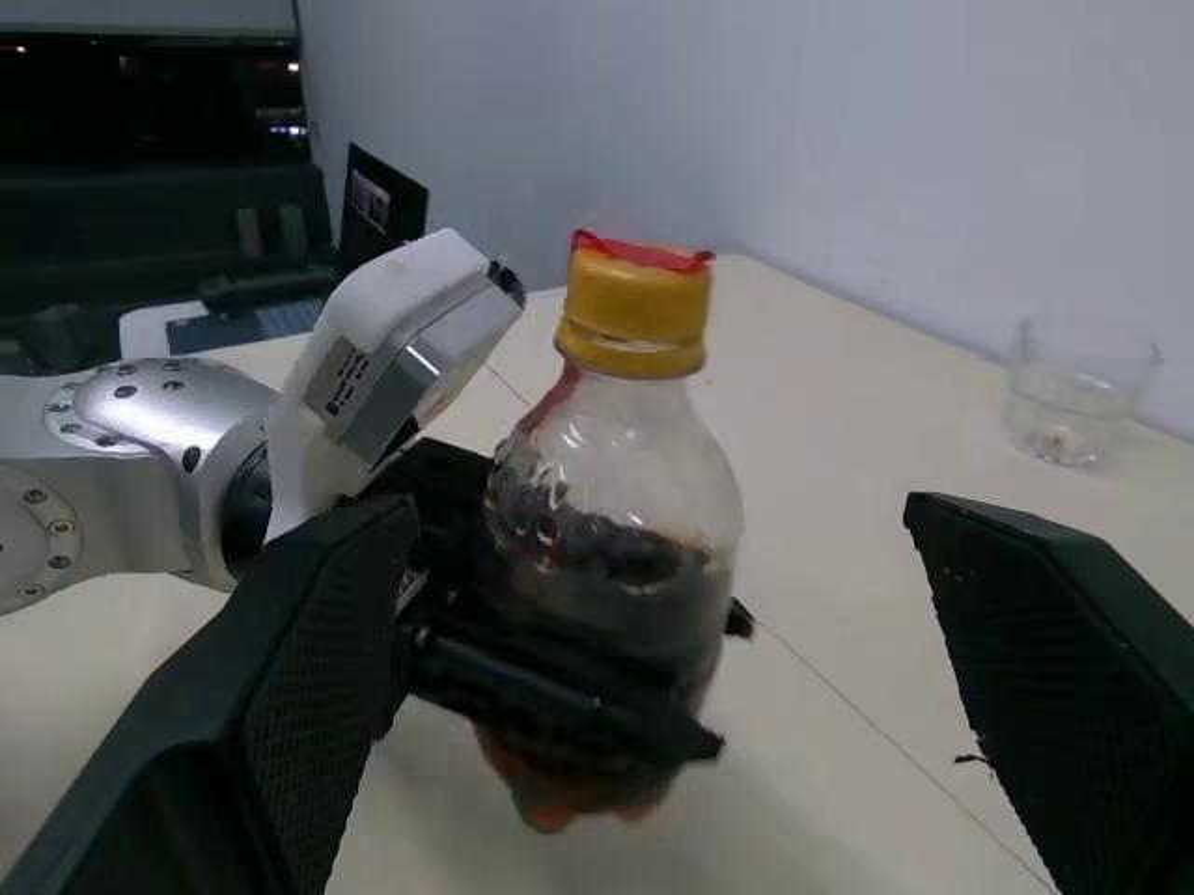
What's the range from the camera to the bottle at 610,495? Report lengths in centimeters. Roughly 15 centimeters
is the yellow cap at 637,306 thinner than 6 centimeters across Yes
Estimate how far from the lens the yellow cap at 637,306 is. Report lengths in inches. Roughly 5 inches
